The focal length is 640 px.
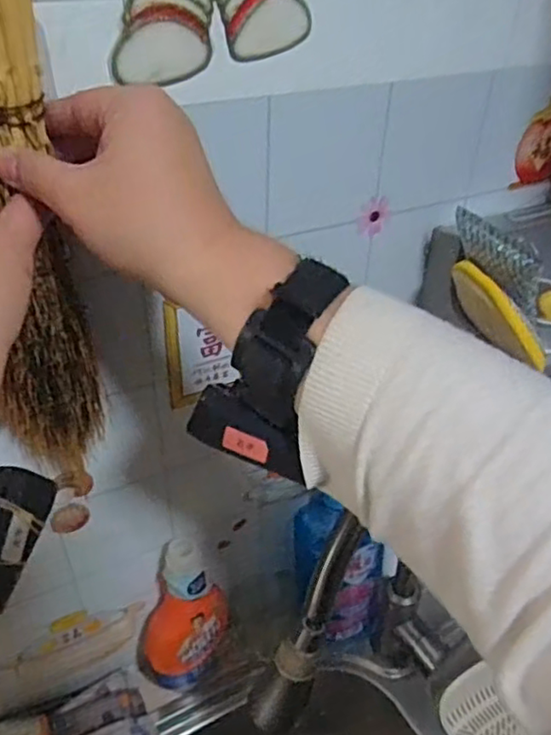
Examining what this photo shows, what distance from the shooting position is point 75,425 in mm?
430

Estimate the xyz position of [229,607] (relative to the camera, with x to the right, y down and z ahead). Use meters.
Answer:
(-0.052, 0.272, 0.701)

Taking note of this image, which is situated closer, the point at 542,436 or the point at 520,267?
the point at 542,436

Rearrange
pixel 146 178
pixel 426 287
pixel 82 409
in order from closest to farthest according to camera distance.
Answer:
pixel 146 178 → pixel 82 409 → pixel 426 287

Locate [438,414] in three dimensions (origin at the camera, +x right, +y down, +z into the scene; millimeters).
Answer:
(65, 20, 255)

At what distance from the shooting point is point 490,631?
25.8 centimetres

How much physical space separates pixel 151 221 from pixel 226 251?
0.04 m

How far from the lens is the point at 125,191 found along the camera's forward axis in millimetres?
296

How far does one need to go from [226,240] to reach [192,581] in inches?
16.50

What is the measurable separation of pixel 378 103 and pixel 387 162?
0.152 ft

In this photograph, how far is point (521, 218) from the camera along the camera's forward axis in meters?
0.60

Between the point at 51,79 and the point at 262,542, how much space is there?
0.52 m

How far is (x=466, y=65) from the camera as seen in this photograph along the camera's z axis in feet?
1.63

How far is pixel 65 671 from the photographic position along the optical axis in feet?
2.10

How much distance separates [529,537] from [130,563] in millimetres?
464

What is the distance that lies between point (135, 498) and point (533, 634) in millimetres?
393

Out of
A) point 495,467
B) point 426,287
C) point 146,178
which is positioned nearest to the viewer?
point 495,467

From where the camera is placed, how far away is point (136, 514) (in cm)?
58.2

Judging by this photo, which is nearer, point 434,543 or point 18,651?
point 434,543

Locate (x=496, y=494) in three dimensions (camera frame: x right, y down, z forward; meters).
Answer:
(0.087, 0.050, 0.245)

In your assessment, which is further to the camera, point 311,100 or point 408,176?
point 408,176

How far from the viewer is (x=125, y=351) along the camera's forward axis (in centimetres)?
48.1

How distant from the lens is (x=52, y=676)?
25.01 inches
